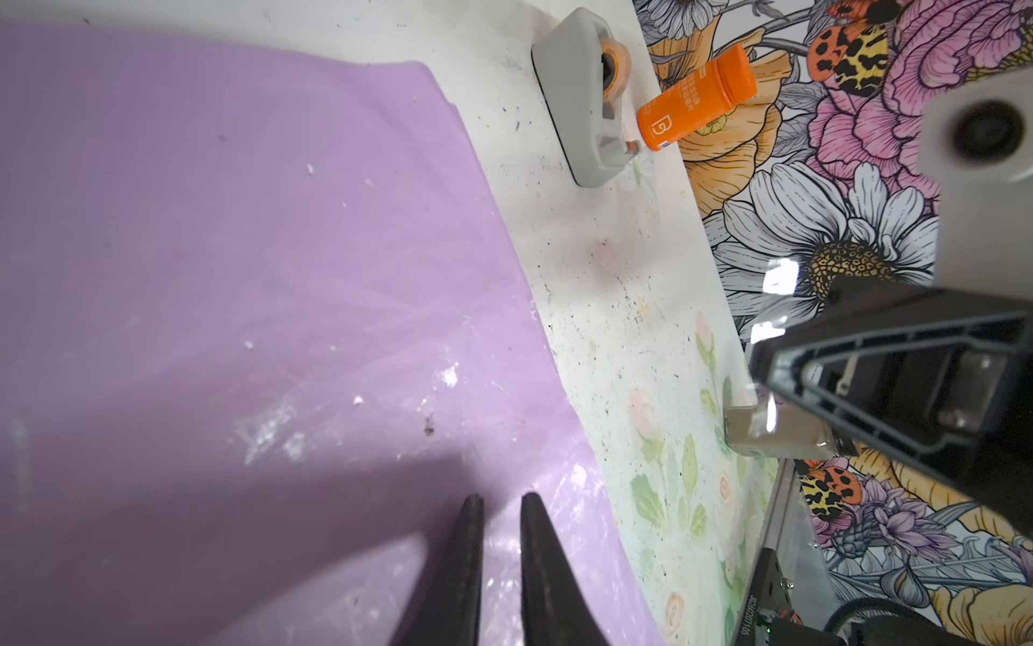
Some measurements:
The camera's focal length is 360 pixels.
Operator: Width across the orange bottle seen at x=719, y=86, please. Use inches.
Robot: 2.0 inches
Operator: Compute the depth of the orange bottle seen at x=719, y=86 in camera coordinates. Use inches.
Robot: 14.6 inches
